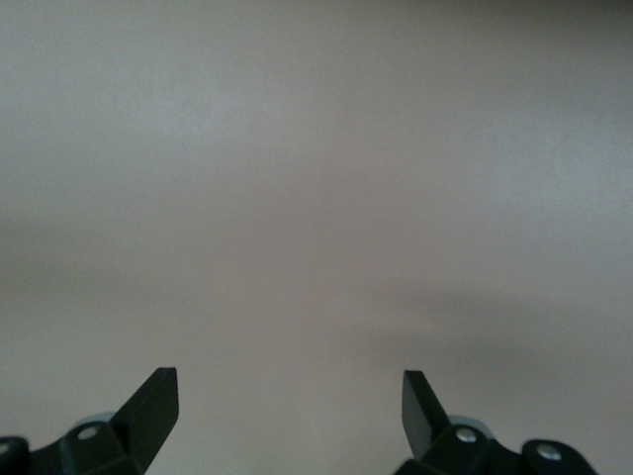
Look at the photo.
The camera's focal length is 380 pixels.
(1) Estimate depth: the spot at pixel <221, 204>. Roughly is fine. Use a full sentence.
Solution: Looking through the camera, the spot at pixel <221, 204> is about 554mm away.
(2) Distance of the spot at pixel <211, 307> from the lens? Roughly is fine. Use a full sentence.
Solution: Looking through the camera, the spot at pixel <211, 307> is about 579mm away.
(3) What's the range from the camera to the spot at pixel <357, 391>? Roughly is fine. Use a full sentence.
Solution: The spot at pixel <357, 391> has a depth from the camera of 591mm.
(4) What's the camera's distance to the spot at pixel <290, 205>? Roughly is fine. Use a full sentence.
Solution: The camera sees the spot at pixel <290, 205> at a depth of 551mm.
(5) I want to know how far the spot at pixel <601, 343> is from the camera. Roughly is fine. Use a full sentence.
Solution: From the viewpoint of this photo, the spot at pixel <601, 343> is 566mm away.
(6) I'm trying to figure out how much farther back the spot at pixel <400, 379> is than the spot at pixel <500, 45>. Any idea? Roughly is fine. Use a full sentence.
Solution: In this image, the spot at pixel <400, 379> is behind the spot at pixel <500, 45> by roughly 78mm.
